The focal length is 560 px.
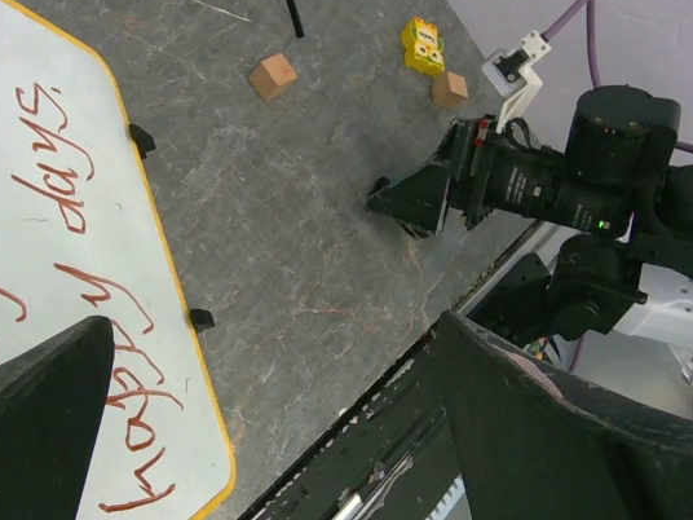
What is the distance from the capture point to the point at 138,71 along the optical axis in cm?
47.6

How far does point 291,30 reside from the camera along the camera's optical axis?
23.76 inches

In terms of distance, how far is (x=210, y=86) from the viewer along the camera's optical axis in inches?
20.36

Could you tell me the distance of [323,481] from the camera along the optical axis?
1.524ft

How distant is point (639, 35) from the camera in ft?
2.385

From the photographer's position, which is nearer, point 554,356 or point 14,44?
point 14,44

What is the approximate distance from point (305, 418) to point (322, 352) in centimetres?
6.0

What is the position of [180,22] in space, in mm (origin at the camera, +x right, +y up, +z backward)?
(-160, 229, -519)

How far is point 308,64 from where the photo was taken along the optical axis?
0.602 meters

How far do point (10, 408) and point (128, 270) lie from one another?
282 millimetres

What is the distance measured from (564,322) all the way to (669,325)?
84 mm

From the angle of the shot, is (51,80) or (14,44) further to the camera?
(51,80)

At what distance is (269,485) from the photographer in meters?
0.437

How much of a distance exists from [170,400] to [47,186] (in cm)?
15.1

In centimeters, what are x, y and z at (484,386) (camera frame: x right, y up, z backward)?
(2.7, -2.5, -11.7)

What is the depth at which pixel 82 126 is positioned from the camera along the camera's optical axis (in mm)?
360

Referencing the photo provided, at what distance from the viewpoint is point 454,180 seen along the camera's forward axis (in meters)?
0.484

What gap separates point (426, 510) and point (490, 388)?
44.6 cm

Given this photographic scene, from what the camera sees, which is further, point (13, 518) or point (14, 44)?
point (14, 44)

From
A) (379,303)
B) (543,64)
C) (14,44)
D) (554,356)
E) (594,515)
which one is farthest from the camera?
(543,64)

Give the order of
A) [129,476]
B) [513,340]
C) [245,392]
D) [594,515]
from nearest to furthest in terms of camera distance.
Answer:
[594,515]
[129,476]
[245,392]
[513,340]

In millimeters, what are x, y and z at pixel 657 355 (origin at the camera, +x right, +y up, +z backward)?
(419, -129, -813)

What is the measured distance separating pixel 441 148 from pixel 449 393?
36.9 centimetres
